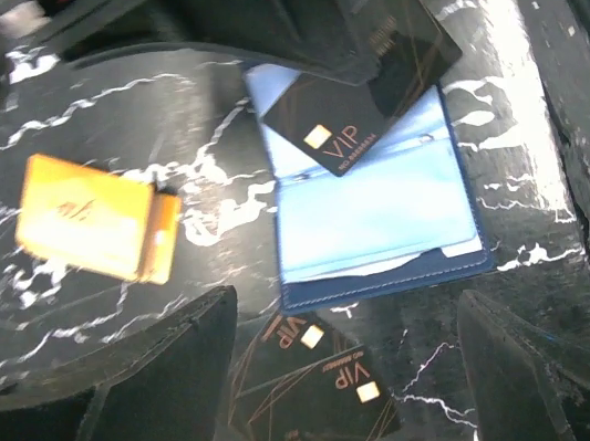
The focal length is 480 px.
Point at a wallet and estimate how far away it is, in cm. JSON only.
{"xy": [379, 229], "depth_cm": 23.0}
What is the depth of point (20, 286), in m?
0.32
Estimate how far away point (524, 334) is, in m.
0.10
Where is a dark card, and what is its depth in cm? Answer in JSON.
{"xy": [293, 342], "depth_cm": 28.0}
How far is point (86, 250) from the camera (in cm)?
28.8
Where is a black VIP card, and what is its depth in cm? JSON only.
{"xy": [332, 116], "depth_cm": 22.3}
